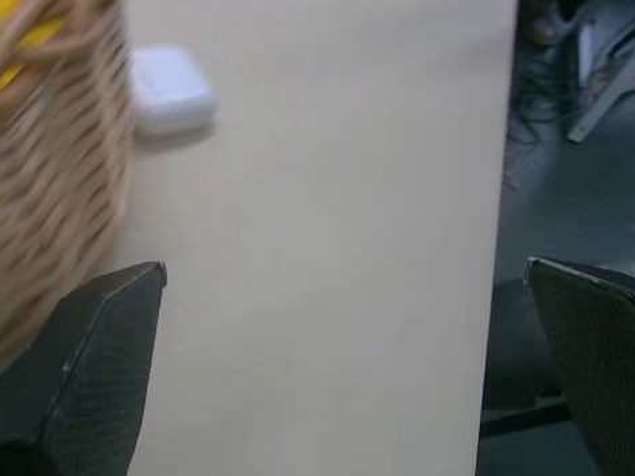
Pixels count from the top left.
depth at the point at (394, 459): 168 mm
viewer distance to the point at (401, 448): 171 mm
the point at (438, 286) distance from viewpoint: 217 mm
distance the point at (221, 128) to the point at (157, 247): 74 mm
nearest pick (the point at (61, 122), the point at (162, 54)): The point at (61, 122)
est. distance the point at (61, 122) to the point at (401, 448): 140 mm
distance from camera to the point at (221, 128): 244 mm
